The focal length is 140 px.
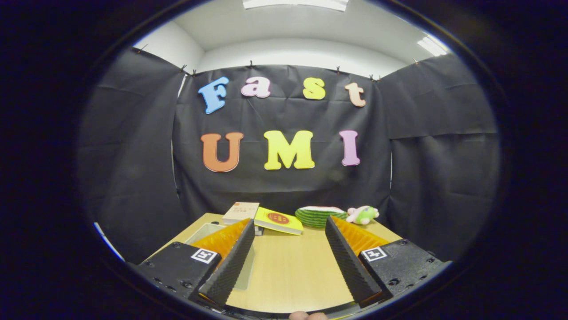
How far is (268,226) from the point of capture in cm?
63.2

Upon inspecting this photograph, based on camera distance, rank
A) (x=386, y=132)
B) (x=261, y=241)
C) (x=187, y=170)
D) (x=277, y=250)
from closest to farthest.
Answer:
(x=277, y=250) → (x=261, y=241) → (x=187, y=170) → (x=386, y=132)

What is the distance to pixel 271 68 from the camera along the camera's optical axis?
102.9cm

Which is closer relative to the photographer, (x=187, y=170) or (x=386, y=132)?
(x=187, y=170)

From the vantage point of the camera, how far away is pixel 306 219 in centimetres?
73.3

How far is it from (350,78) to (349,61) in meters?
0.367

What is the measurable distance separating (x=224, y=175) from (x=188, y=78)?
48.10 inches

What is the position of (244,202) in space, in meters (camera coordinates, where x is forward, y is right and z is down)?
(0.892, -0.291, 0.316)

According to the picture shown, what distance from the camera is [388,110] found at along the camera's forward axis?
1.023m

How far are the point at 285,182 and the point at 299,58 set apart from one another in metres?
1.367

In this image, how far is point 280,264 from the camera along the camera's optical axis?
0.412 m

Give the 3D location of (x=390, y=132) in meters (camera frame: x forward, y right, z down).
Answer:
(1.030, 0.938, -0.305)

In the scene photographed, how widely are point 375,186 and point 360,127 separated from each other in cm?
57.3

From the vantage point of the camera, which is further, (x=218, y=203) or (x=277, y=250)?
(x=218, y=203)

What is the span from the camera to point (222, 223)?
28.70 inches

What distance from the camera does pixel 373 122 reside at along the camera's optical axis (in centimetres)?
105.4

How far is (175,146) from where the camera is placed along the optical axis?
89.7cm

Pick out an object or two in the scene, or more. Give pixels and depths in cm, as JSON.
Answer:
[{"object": "pale book", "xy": [242, 212], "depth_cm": 72.0}, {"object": "watermelon-slice toy", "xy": [320, 214], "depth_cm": 70.0}, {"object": "yellow book", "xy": [278, 220], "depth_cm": 70.7}, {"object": "pale storage box", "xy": [204, 232], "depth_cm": 41.6}, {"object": "wooden table", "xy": [289, 266], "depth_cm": 40.0}]
